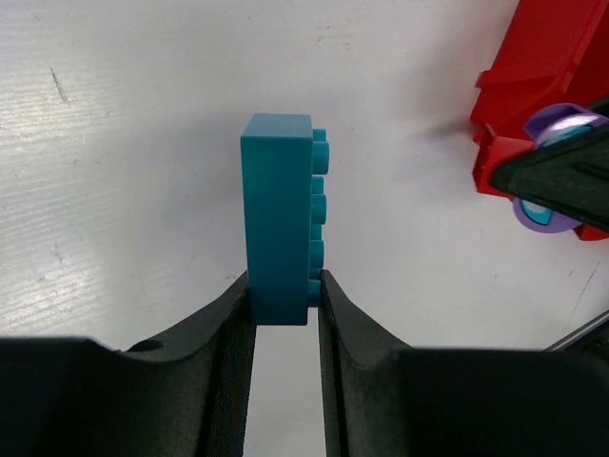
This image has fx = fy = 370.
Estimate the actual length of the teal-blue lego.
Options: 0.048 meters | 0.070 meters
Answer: 0.070 meters
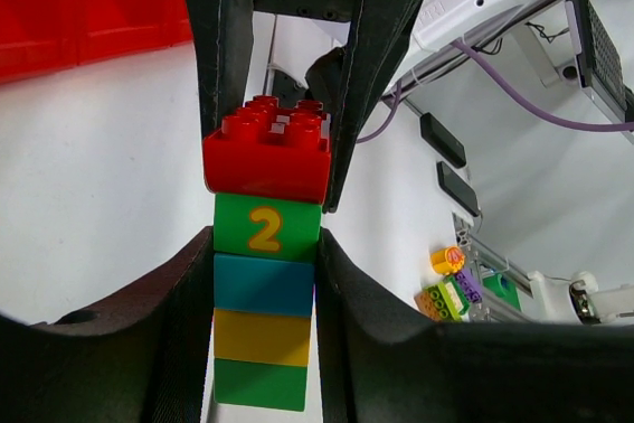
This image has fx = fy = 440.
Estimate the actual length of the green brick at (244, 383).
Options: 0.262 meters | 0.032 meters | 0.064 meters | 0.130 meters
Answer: 0.032 meters
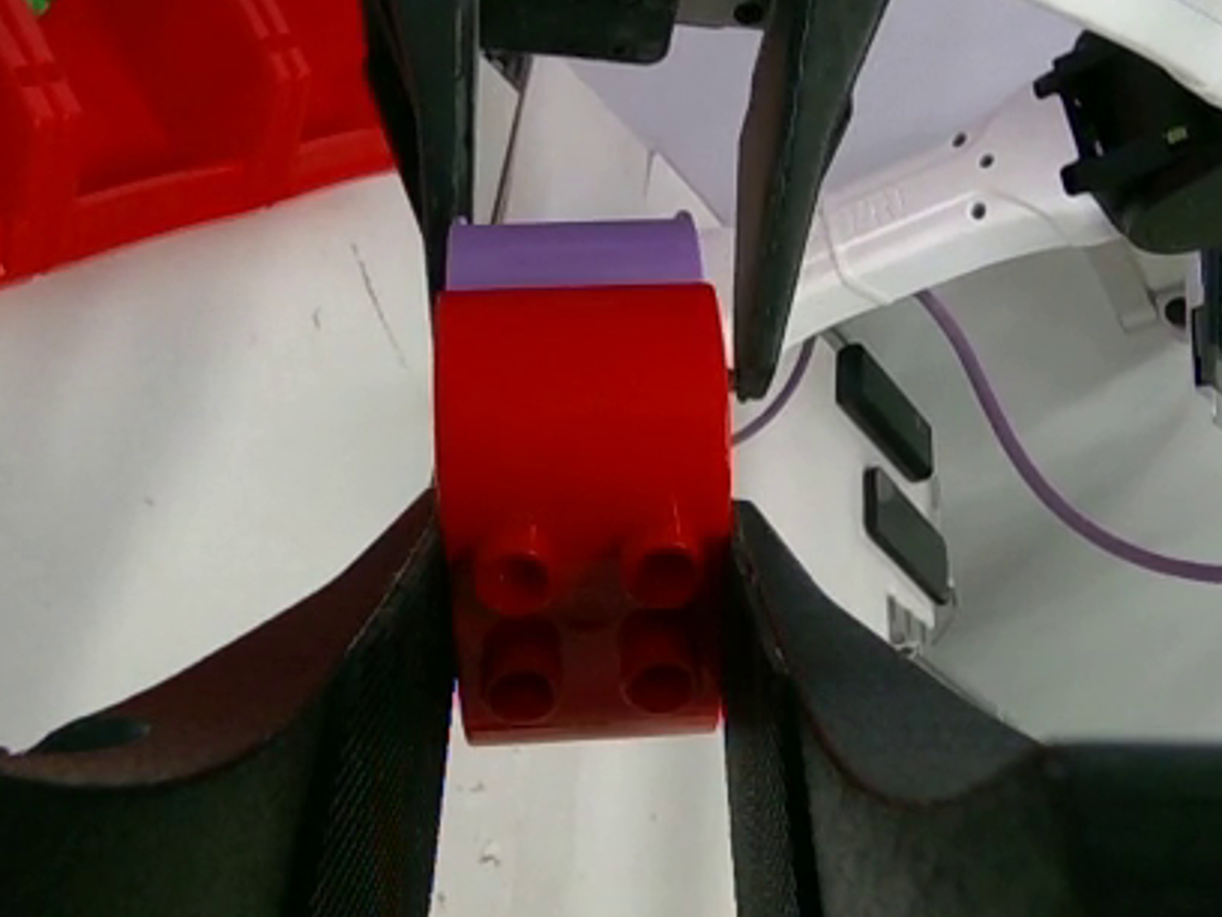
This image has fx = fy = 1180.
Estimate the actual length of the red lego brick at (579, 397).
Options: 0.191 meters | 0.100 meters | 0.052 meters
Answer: 0.052 meters
